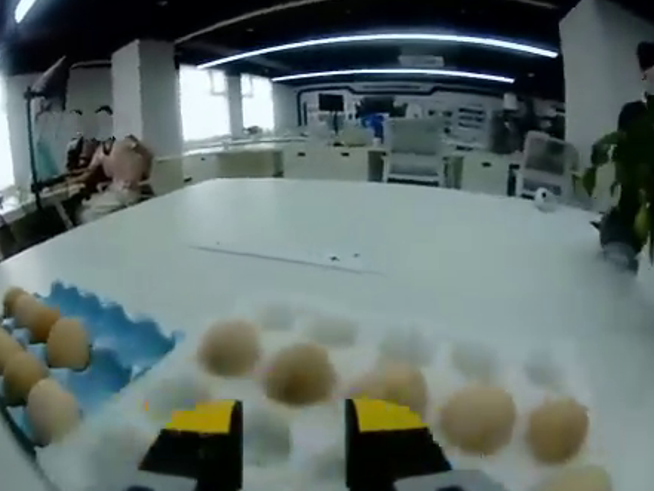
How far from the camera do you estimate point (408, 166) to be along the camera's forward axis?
2.330 m

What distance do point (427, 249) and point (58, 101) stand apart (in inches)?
74.48

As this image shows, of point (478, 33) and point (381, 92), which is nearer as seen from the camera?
point (478, 33)

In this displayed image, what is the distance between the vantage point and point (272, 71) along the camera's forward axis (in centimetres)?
586.6

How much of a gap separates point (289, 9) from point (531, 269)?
432.4cm

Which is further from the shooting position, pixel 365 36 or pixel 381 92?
pixel 381 92

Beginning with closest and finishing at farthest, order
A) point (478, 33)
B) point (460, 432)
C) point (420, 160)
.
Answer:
point (460, 432), point (420, 160), point (478, 33)

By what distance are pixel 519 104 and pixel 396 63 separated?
101.62 inches

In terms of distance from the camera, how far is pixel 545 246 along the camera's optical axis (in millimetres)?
451

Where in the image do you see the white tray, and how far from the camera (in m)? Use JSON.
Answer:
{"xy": [335, 328], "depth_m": 0.219}

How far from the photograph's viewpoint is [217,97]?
5.361 meters

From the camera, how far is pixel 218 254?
433mm

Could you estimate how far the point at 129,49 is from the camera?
2955 mm

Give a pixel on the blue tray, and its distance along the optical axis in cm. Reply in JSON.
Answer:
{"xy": [120, 327], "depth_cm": 22.4}

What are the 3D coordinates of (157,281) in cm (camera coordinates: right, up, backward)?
(-21.2, -4.4, -34.9)

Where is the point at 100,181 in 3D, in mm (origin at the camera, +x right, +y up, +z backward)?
(-1725, 515, -1900)

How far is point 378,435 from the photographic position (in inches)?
2.91

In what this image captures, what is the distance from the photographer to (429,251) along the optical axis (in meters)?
0.434

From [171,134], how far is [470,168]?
3.864 metres
